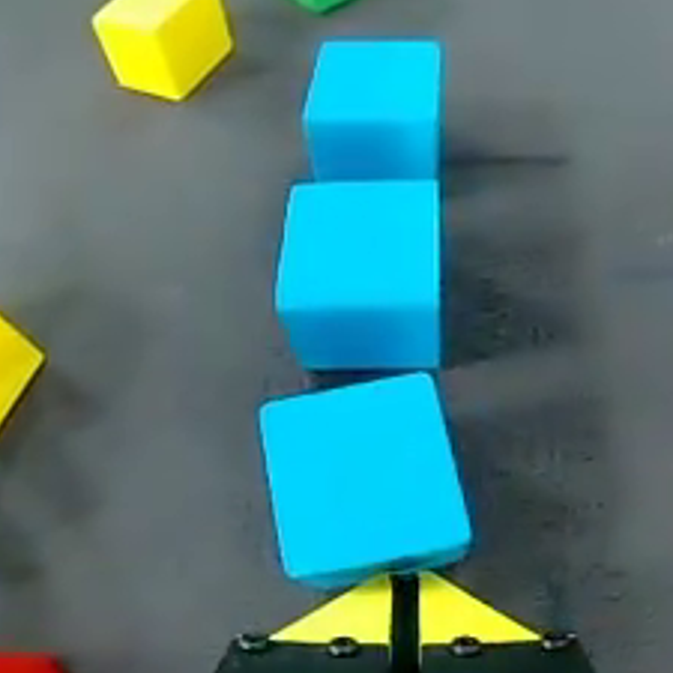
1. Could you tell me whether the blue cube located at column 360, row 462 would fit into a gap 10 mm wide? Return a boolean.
False
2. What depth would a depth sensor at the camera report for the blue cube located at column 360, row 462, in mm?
99
